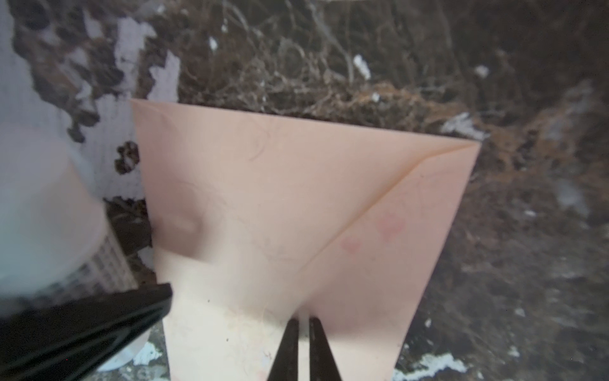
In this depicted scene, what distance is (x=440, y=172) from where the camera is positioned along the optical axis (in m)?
0.07

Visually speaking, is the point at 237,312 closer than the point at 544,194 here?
No

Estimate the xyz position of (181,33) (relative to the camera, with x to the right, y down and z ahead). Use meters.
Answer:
(-0.037, -0.045, 0.065)

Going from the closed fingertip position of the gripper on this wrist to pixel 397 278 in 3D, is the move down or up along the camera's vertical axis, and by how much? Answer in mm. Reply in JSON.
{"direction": "up", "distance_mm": 19}

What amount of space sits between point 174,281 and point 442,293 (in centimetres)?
11.3

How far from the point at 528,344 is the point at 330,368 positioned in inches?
3.59

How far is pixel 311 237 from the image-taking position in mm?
81

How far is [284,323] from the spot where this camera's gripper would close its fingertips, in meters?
0.009

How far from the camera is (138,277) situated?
9.7 centimetres

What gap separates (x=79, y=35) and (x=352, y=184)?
3.88 inches

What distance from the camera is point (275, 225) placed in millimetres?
81

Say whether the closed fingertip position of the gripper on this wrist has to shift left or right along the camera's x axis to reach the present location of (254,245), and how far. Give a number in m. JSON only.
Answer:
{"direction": "left", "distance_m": 0.018}

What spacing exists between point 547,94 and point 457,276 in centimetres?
6.2

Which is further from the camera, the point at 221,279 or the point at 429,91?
the point at 221,279

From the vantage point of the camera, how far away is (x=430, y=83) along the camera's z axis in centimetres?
6.3

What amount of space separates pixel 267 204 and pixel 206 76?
0.144 feet

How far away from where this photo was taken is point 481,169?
7.0 cm

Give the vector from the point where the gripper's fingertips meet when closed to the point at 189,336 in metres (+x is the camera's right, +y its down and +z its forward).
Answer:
(-0.055, 0.016, 0.011)

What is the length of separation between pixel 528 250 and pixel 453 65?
6.7 centimetres

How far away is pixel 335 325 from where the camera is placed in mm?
94

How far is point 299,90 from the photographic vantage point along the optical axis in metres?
0.07

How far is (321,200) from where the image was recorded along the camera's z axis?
76 millimetres

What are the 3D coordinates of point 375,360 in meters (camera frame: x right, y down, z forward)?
(0.033, 0.073, 0.099)

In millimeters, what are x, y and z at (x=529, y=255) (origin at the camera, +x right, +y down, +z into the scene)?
(82, 22, 77)

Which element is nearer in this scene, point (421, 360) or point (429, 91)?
point (429, 91)
